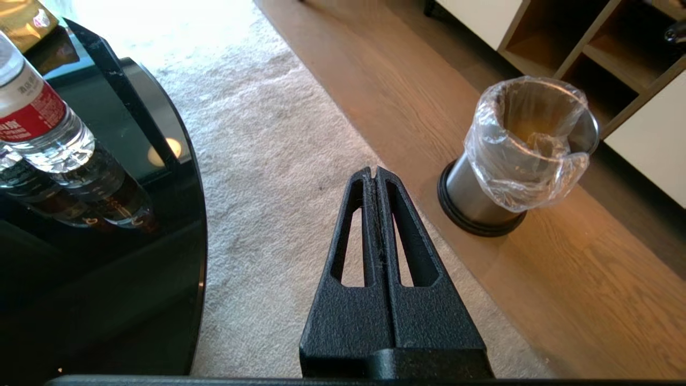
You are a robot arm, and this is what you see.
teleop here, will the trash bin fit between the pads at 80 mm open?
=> No.
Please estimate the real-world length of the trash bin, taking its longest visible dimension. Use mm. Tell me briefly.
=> Somewhere around 365 mm.
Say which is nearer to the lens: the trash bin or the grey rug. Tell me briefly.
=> The trash bin, I think.
